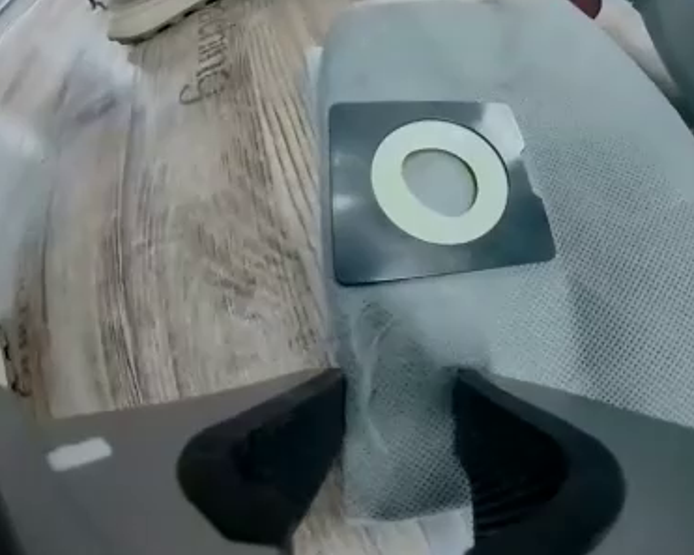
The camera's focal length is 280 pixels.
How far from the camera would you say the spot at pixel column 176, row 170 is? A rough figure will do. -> About 16 cm from the camera.
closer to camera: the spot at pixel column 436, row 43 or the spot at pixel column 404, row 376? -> The spot at pixel column 404, row 376 is the nearer one.
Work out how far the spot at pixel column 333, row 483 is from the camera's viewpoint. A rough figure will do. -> It's about 11 cm away.
